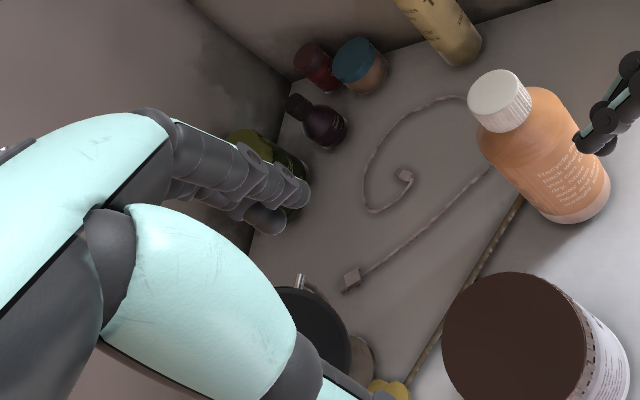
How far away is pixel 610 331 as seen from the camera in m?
0.320

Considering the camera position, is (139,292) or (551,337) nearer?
(139,292)

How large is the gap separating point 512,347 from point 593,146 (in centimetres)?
11.5

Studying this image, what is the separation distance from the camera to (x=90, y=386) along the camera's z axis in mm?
478

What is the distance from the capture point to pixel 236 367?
0.081 meters

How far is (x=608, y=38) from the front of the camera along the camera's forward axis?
16.32 inches

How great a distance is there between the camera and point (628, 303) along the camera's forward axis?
13.20 inches

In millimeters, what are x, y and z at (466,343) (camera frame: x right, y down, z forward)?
(85, 83, 293)

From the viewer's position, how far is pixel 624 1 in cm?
41.7

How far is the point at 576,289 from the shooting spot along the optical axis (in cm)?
35.9

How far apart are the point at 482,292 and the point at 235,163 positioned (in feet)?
0.680

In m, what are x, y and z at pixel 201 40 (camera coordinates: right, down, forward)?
(-0.140, -0.189, 0.600)

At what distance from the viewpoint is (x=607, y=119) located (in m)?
0.224

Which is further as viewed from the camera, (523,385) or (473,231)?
(473,231)

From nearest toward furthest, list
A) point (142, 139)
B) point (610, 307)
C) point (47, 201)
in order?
point (47, 201), point (142, 139), point (610, 307)

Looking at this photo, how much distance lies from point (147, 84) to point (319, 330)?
325 mm

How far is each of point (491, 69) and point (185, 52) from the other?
1.104 feet

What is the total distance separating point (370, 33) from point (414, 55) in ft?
0.195

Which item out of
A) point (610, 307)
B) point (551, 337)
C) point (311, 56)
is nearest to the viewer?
point (551, 337)

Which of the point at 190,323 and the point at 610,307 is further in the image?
the point at 610,307

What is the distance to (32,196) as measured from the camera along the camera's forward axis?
70mm

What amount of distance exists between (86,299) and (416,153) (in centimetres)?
45.7

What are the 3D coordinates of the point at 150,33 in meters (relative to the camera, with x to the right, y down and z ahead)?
(-0.184, -0.181, 0.550)
